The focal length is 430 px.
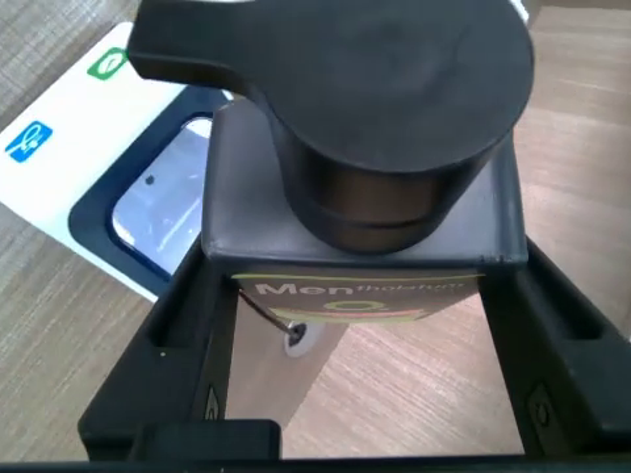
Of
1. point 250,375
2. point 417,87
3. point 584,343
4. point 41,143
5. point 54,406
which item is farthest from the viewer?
point 250,375

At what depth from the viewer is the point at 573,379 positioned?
0.241 ft

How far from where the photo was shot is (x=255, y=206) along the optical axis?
0.09 meters

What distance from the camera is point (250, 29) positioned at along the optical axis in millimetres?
62

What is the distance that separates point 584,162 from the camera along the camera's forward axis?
1.562 ft

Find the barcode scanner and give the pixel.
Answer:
[122, 197]

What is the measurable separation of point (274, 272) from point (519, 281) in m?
0.06

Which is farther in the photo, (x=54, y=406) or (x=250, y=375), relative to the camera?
(x=250, y=375)

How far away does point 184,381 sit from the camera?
0.248 feet

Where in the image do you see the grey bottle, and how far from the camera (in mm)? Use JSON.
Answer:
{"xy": [372, 184], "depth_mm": 58}

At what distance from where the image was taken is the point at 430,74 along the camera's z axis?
5.8 centimetres

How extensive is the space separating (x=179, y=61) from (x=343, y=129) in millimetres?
27

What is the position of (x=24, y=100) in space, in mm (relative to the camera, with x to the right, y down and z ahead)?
(-130, -61, 190)

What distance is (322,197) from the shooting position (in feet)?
0.22

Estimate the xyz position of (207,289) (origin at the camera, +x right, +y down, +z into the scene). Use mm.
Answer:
(-24, 12, 95)

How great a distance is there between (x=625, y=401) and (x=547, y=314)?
0.071ft

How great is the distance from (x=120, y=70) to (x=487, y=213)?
16.1cm

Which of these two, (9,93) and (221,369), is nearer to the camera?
(221,369)

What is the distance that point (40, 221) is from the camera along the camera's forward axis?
157 mm
